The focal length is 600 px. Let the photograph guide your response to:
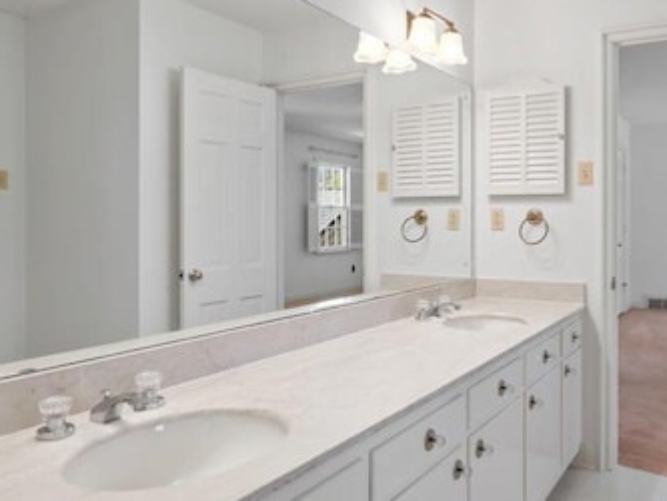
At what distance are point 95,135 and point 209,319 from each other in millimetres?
580

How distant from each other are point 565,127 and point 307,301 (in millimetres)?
1560

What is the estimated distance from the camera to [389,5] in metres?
2.40

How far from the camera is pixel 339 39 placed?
2123 mm

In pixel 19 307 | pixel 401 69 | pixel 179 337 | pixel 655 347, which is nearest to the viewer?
pixel 19 307

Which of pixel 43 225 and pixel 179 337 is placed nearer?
pixel 43 225

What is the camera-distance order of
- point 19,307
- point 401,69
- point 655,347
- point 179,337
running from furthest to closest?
point 655,347 → point 401,69 → point 179,337 → point 19,307

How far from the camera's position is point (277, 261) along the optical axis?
1932 millimetres

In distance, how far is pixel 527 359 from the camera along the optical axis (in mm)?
2044

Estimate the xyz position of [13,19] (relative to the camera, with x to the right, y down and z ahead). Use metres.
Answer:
(-0.62, -0.46, 1.24)

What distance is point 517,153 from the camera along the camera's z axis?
2.85 m

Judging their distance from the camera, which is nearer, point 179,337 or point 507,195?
point 179,337

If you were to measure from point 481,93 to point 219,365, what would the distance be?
6.68 feet

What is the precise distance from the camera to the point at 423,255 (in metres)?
2.75

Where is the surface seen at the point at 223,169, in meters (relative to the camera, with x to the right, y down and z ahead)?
(-0.30, -0.23, 1.75)

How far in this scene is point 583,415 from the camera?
2.78m

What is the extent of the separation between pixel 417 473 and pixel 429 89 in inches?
73.3

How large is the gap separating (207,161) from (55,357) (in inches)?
25.1

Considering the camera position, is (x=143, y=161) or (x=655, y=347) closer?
(x=143, y=161)

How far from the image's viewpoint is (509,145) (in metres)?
2.88

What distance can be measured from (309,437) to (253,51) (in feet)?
3.77

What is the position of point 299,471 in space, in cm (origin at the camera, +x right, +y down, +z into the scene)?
(-5, 36, 102)

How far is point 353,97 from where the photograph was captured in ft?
7.46
